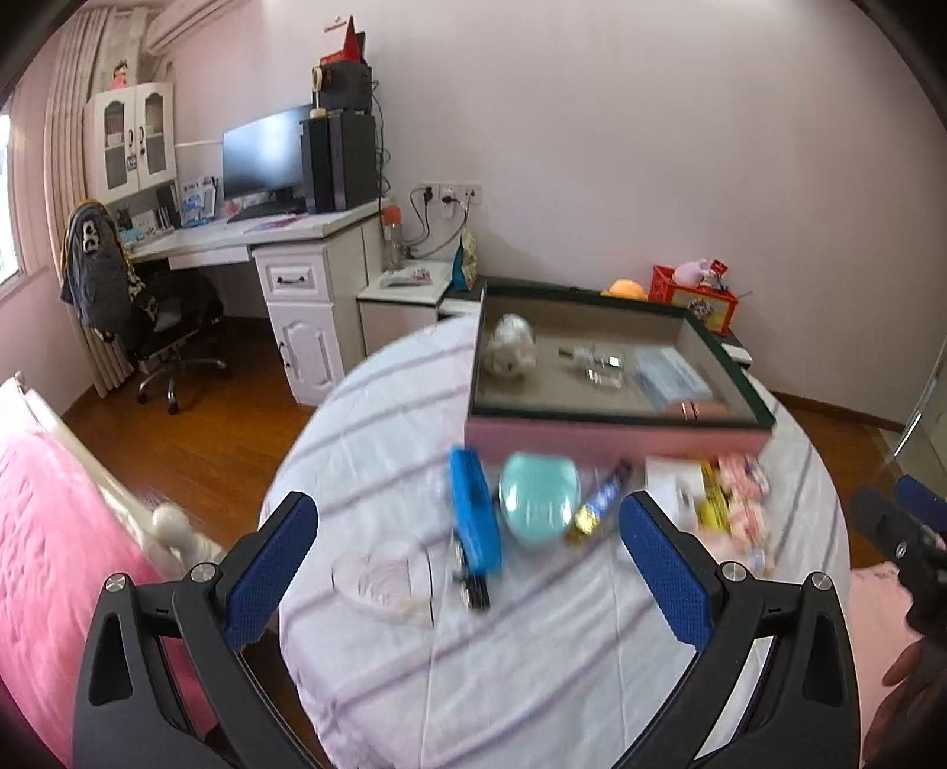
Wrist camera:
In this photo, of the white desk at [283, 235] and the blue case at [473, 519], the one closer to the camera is the blue case.
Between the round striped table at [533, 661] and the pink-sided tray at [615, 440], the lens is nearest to the round striped table.
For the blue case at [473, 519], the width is 2.7 centimetres.
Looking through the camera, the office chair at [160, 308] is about 117.9 centimetres away.
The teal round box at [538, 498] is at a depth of 22.0 centimetres.
